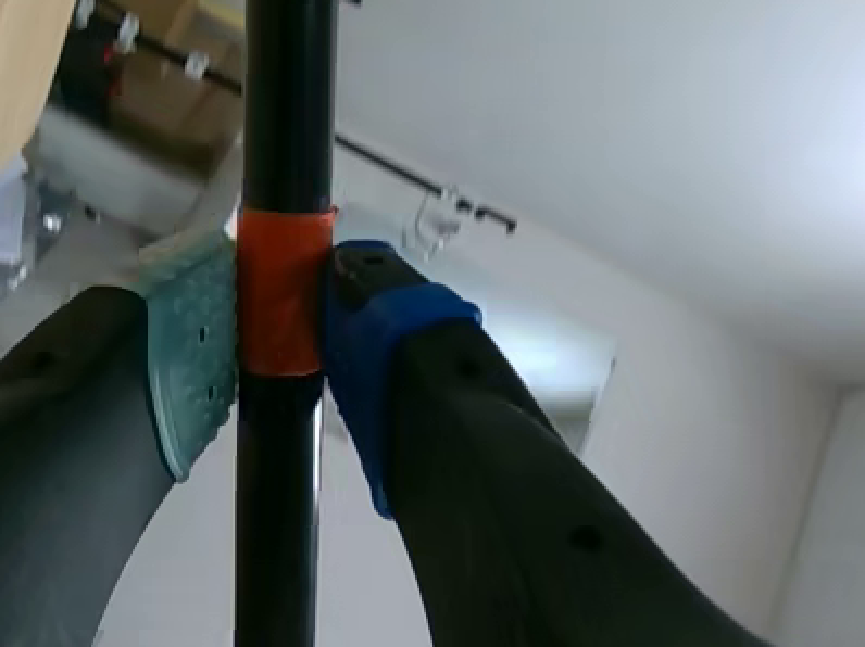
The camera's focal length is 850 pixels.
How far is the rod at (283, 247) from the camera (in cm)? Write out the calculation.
Real size ~ 1.2 cm
Edges: (239, 246), (326, 248)
Size in pixels = sqrt((326 - 239)**2 + (248 - 246)**2) = 87 px
Distance = focal length * real size / size in pixels = 850 * 1.2 / 87 = 11.7 cm
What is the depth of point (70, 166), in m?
2.11
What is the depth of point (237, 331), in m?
0.12
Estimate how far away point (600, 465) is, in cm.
248.9
